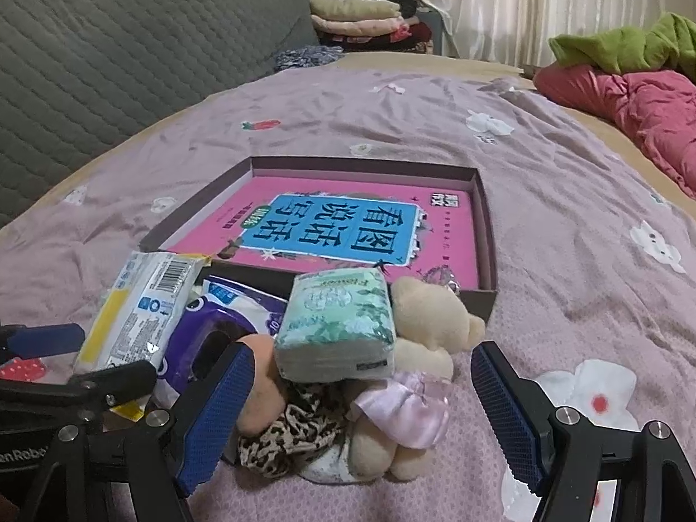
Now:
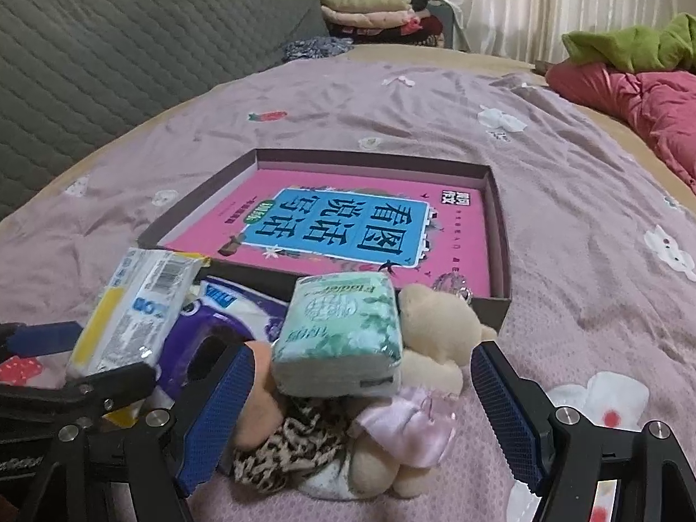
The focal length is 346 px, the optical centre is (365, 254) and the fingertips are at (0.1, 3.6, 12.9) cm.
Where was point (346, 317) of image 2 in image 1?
[343, 307]
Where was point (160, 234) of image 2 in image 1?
[161, 239]
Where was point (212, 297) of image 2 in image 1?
[215, 294]
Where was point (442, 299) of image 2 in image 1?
[432, 291]
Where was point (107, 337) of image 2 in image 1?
[114, 335]
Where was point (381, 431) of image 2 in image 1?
[378, 413]
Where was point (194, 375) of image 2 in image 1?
[198, 370]
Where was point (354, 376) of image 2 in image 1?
[351, 360]
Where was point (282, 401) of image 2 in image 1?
[284, 387]
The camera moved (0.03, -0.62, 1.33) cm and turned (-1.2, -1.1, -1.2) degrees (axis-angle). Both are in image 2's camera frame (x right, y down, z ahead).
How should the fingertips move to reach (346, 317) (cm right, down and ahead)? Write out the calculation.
In image 1: (343, 307)
Lens distortion: small
Without the rotation = (343, 307) rotated by (1.2, 1.1, 1.2) degrees = (349, 299)
Shift in y = 299 − 317 = -18 px
Pixels from centre = 299 − 254 = 45 px
Depth = (focal length × move down − pixels from centre × move ahead) ÷ shift = (346 × (-0.62) − 45 × 1.33) ÷ (-18) = (-214.52 − 59.85) ÷ (-18) = -274.37 ÷ (-18) = 15.2 cm
Right of the camera = (x − centre x) × depth ÷ focal length = (346 − 365) × 15.2 ÷ 346 = -0.8 cm
Down from the camera = (y − centre y) × depth ÷ focal length = (317 − 254) × 15.2 ÷ 346 = 2.8 cm
Offset = (right, down, depth) − fingertips = (-0.8, 2.8, 15.2) − (0.1, 3.6, 12.9) = (-0.9, -0.8, 2.3) cm
Is that point where the fingertips would close? no
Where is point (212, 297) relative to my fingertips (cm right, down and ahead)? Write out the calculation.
In image 1: (215, 294)
Lens distortion: small
Without the rotation = (215, 294) rotated by (1.2, 1.1, 1.2) degrees = (222, 283)
Shift in y = 283 − 297 = -14 px
Pixels from centre = 283 − 254 = 29 px
Depth = (focal length × move down − pixels from centre × move ahead) ÷ shift = (346 × (-0.62) − 29 × 1.33) ÷ (-14) = (-214.52 − 38.57) ÷ (-14) = -253.09 ÷ (-14) = 18.1 cm
Right of the camera ≈ -8.7 cm
Down from the camera ≈ 2.4 cm
Offset = (right, down, depth) − fingertips = (-8.7, 2.4, 18.1) − (0.1, 3.6, 12.9) = (-8.8, -1.2, 5.2) cm
Is that point where the fingertips would close? no
